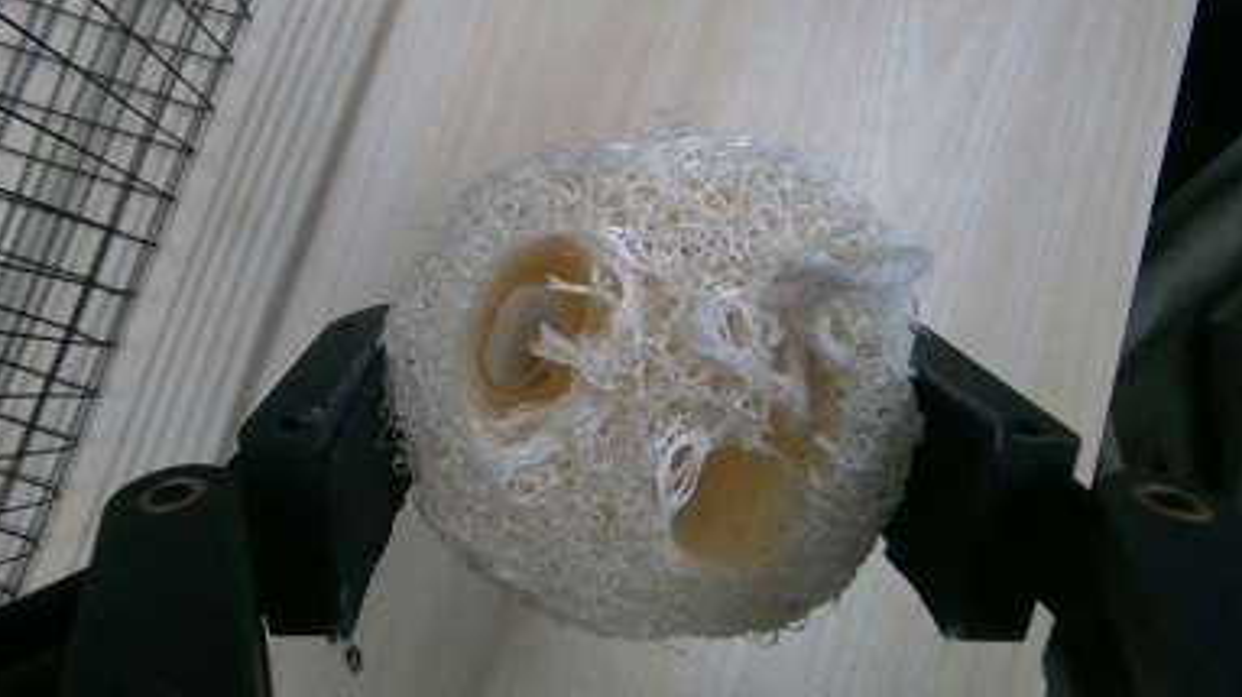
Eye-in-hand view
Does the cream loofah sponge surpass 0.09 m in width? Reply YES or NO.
NO.
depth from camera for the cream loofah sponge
About 0.077 m.
